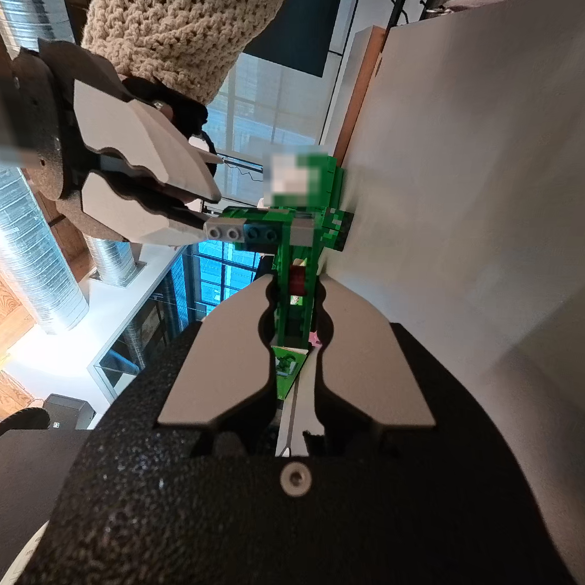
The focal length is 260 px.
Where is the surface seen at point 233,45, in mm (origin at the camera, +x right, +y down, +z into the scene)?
(-45, -187, 203)

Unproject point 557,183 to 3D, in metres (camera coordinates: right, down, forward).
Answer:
(0.102, -0.042, 0.102)

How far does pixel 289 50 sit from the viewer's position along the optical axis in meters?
2.210

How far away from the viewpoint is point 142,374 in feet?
0.244

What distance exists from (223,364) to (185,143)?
104 mm

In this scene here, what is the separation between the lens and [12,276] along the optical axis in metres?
2.138

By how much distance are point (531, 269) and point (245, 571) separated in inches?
5.09

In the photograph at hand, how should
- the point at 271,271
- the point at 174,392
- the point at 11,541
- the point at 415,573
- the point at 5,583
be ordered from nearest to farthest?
the point at 415,573, the point at 174,392, the point at 271,271, the point at 5,583, the point at 11,541

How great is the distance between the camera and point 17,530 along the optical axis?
0.389 metres

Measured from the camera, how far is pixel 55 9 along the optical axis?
1.791 metres

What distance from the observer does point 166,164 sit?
0.116m

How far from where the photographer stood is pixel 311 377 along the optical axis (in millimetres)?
451

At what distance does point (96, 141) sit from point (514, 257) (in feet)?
0.666

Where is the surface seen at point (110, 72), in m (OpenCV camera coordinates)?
(-0.084, -0.102, 0.124)

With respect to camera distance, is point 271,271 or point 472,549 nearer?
point 472,549

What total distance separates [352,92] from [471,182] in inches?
27.53

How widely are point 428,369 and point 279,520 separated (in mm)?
55

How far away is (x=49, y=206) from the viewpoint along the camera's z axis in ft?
9.462

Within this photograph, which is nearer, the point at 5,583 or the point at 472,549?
the point at 472,549

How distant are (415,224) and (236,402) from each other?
202 millimetres

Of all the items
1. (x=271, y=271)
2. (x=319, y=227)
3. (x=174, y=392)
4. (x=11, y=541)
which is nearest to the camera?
(x=174, y=392)

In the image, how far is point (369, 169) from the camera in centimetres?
42.9

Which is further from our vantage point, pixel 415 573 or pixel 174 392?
pixel 174 392
